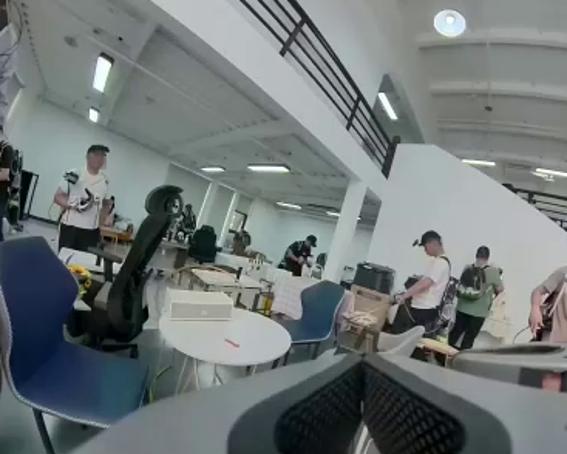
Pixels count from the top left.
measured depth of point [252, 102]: 297 centimetres
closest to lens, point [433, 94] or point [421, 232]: point [421, 232]
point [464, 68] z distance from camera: 392 centimetres
